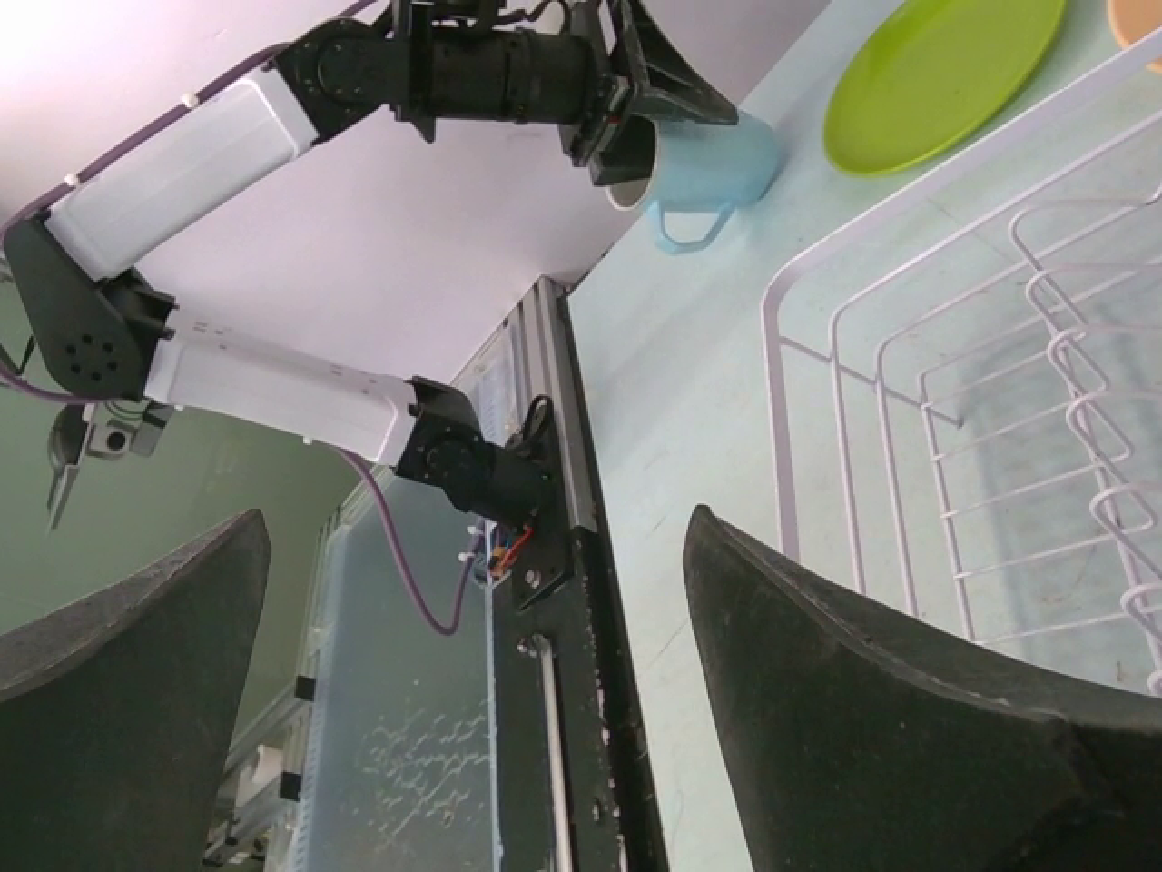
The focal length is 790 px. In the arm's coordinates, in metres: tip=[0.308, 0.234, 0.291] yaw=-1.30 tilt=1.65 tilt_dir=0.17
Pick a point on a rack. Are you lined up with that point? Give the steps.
Rack: at (1033, 455)
Spot straight below the gripper: (1150, 835)
Offset right in the picture ≈ 0.039 m (as if seen from straight overhead; perspective puts the point's pixel left of the landing spot)
Offset up in the picture ≈ 0.149 m
Picture right, in the arm's axes = (cos(yaw), sin(yaw)) = (cos(-1.30), sin(-1.30)) = (0.267, -0.964)
Picture up, in the arm's axes = (-sin(yaw), cos(yaw)) = (0.964, 0.267)
Move = offset right × picture right + offset up × picture up = 0.039 × (0.267, -0.964) + 0.149 × (0.964, 0.267) = (0.154, 0.002) m
Target = tip + move = (0.308, 0.234) + (0.154, 0.002) = (0.462, 0.236) m
Length of the move = √(0.154² + 0.002²) = 0.154 m
Lined up (within 0.02 m)? 0.154 ≥ 0.02, so no
